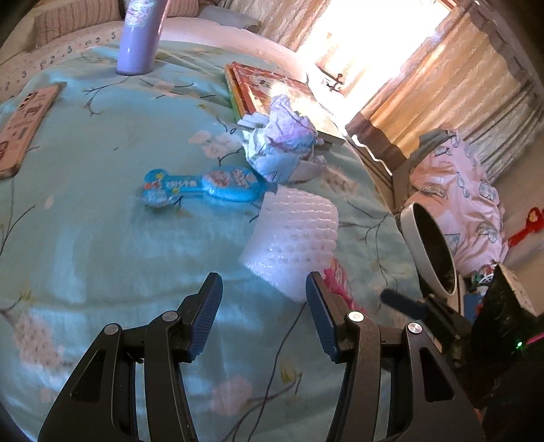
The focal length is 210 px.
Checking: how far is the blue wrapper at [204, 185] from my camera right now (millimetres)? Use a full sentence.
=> In this image, the depth of the blue wrapper at [204, 185] is roughly 160 mm.
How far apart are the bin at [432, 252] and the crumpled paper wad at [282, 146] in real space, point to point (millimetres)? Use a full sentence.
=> The bin at [432, 252] and the crumpled paper wad at [282, 146] sit about 434 mm from each other.
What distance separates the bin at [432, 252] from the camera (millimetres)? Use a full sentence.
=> From the look of it, the bin at [432, 252] is 359 mm from the camera.
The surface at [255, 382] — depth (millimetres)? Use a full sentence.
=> In this image, the depth of the surface at [255, 382] is roughly 112 mm.
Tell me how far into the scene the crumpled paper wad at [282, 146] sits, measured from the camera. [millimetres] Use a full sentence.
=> From where the picture was taken, the crumpled paper wad at [282, 146] is about 175 mm away.
